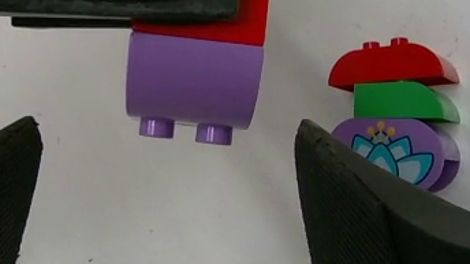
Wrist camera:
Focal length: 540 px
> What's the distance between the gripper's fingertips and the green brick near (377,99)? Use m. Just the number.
0.178
